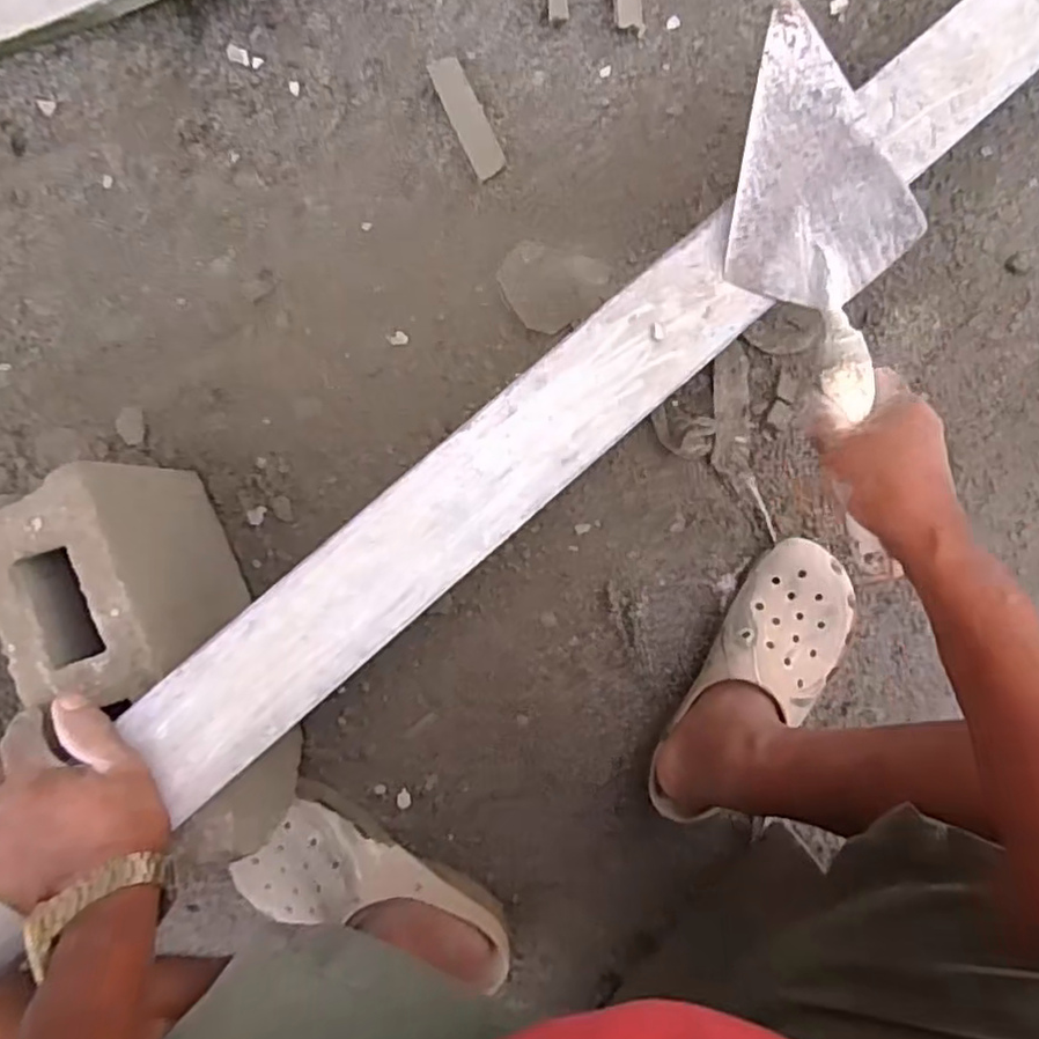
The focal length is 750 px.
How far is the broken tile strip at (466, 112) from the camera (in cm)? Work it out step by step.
Edge pixels: (438, 59), (496, 176)
Real span ≈ 11.9 cm
Span in the image = √((496 - 438)² + (176 - 59)²) = 131 px
Depth = focal length · real span / span in the image = 750 · 11.9 / 131 = 68.1 cm
